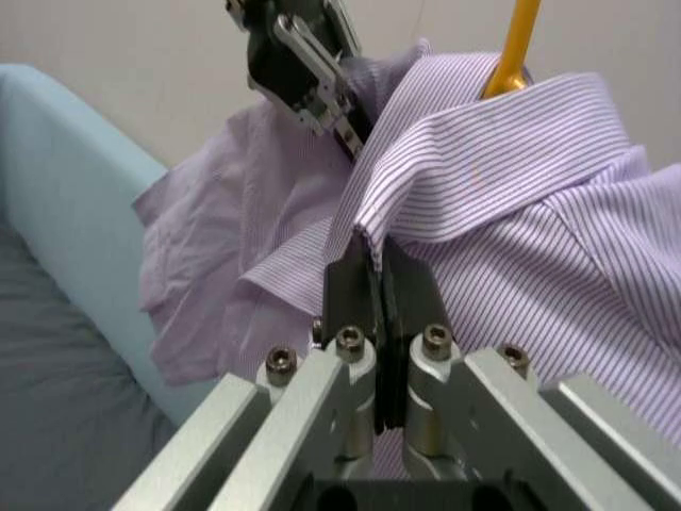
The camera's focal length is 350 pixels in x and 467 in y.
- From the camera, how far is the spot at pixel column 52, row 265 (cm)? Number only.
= 107.5
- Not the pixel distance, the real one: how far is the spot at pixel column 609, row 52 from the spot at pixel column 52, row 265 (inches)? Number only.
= 56.2
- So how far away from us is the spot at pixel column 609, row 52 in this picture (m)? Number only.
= 0.491
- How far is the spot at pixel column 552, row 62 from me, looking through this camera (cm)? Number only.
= 51.9
